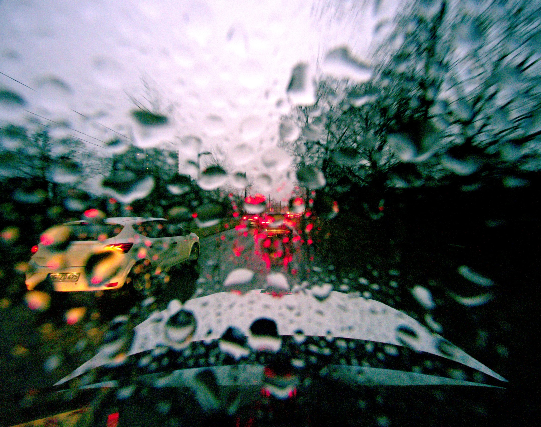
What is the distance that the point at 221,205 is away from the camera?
66.6 feet

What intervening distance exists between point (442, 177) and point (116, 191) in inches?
1614

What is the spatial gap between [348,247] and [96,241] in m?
6.69

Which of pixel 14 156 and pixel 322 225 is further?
pixel 14 156

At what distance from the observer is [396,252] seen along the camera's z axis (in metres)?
5.16

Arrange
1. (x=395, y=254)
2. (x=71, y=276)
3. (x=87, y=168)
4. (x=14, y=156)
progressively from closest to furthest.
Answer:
(x=71, y=276) < (x=395, y=254) < (x=14, y=156) < (x=87, y=168)

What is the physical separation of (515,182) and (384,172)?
759 centimetres

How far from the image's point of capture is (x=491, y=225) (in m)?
3.93

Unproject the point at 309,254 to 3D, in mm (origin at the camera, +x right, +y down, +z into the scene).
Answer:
(1808, 2123, 10350)

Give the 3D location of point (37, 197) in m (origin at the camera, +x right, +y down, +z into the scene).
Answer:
(-31.35, -1.99, 26.78)

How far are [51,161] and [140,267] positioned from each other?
118ft

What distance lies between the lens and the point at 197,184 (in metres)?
39.8

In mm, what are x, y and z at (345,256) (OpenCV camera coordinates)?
(2161, 1324, 6162)

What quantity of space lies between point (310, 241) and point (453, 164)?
6762 millimetres

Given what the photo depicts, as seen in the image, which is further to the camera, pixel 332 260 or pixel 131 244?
pixel 332 260

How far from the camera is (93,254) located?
9.95 feet

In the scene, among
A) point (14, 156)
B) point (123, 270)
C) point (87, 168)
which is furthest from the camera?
point (87, 168)

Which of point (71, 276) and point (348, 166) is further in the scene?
point (348, 166)

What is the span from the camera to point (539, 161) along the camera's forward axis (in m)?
5.98

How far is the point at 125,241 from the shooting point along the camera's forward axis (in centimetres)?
359

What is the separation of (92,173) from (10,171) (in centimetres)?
1007

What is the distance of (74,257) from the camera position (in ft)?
9.46

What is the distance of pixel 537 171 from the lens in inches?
201
